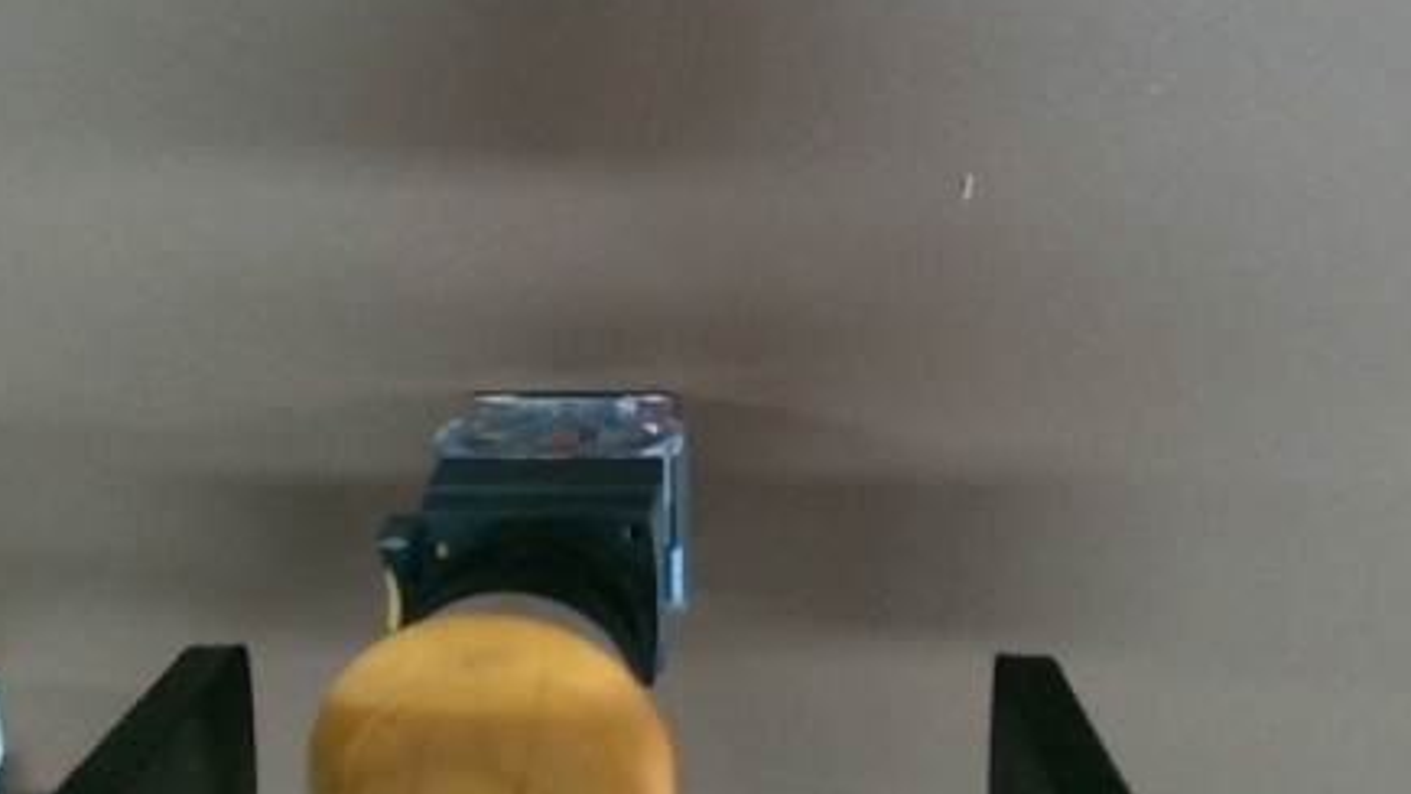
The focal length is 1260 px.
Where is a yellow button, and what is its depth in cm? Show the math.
Pixel: (489, 753)
Endpoints: (310, 777), (674, 777)
Apparent size = 674 - 310 = 364 px
Physical size ~ 3.7 cm
Depth = focal length * physical size / apparent size = 1260 * 3.7 / 364 = 12.8 cm
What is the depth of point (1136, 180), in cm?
19.4
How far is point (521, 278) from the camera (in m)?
0.196
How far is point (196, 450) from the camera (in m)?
0.203
